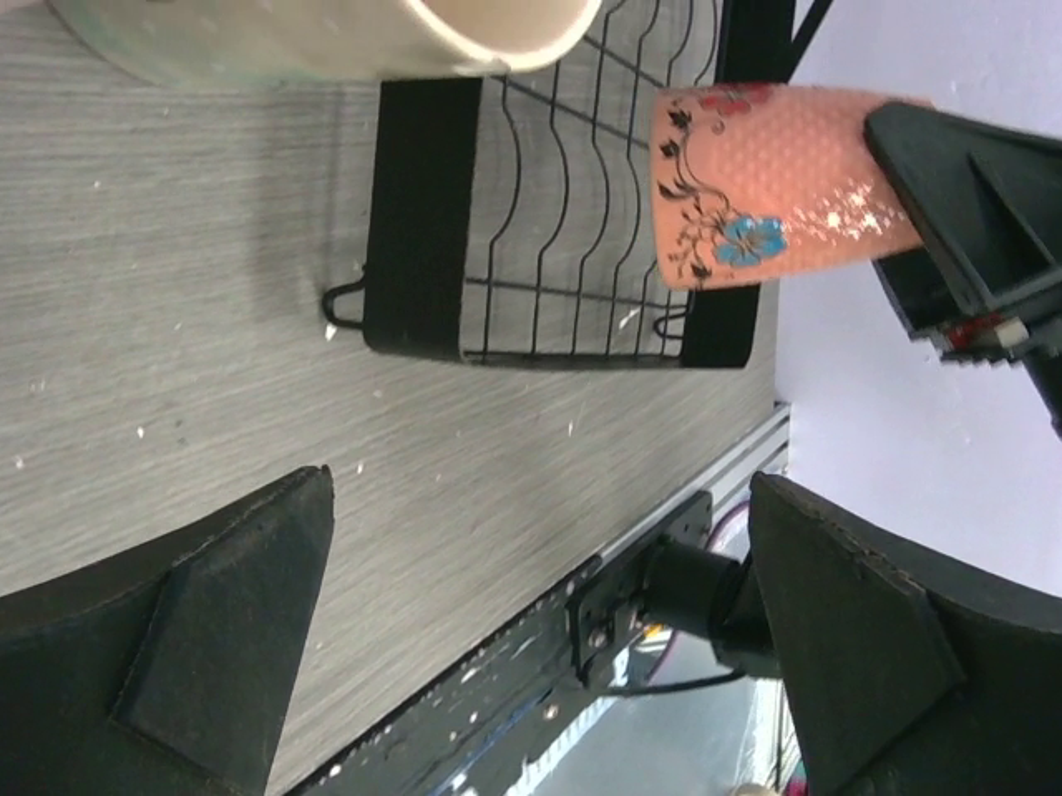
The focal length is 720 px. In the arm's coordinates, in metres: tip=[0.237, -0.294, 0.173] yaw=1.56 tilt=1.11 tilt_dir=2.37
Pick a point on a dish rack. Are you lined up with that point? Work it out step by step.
Dish rack: at (548, 231)
Spot straight below the gripper: (162, 410)
Error right in the image ≈ 0.210 m
Error up in the image ≈ 0.070 m
Image right, in the arm's axes = (cos(yaw), sin(yaw)) = (cos(1.56), sin(1.56)) = (0.011, 1.000)
Image up, in the arm's axes = (-sin(yaw), cos(yaw)) = (-1.000, 0.011)
Move = error right × image right + error up × image up = 0.210 × (0.011, 1.000) + 0.070 × (-1.000, 0.011) = (-0.068, 0.211) m
Target = tip + move = (0.237, -0.294) + (-0.068, 0.211) = (0.169, -0.083) m
Length of the move = √((-0.068)² + 0.211²) = 0.222 m
Lined up (within 0.02 m)? 0.222 ≥ 0.02, so no
